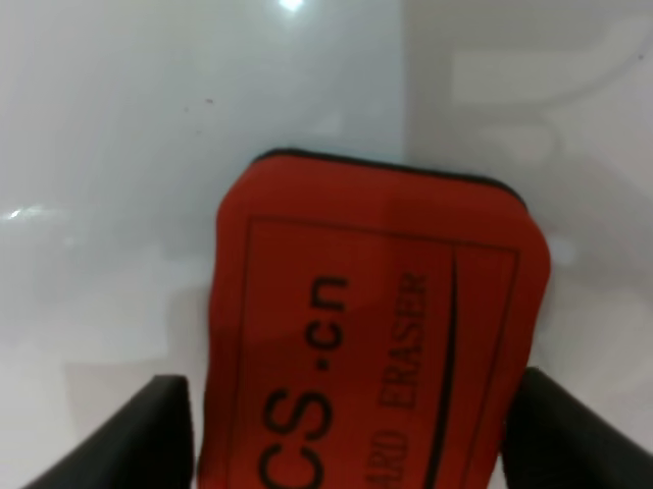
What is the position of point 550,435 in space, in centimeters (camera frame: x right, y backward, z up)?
(3.4, -9.5, -2.9)

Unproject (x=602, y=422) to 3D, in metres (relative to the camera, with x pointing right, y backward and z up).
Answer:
(0.042, -0.095, -0.027)

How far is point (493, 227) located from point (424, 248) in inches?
0.45

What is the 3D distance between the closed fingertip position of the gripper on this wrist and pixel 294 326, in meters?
0.026

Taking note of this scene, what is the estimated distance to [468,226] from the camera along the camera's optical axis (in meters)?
0.098

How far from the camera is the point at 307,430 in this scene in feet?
0.354

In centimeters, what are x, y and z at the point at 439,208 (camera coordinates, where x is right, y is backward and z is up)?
(1.8, -9.9, 0.6)

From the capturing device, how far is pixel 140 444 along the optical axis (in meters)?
0.086

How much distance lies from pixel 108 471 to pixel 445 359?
0.054m

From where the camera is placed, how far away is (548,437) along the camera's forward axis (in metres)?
0.095

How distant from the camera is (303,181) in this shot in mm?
100

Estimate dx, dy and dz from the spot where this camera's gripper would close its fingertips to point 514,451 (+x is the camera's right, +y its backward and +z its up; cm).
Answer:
(2.9, 1.2, -0.6)

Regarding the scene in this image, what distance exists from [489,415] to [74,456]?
66mm

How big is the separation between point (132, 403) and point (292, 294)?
0.098ft

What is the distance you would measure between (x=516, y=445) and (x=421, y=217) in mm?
43

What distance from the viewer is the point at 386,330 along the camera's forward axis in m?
0.102

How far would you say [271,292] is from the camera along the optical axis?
10.0 cm

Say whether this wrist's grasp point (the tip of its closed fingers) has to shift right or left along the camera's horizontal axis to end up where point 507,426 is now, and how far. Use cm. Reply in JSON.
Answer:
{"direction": "right", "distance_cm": 2.9}

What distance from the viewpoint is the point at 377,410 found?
4.18 inches

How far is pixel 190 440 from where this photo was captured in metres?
0.108

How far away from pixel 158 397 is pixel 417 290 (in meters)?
0.044
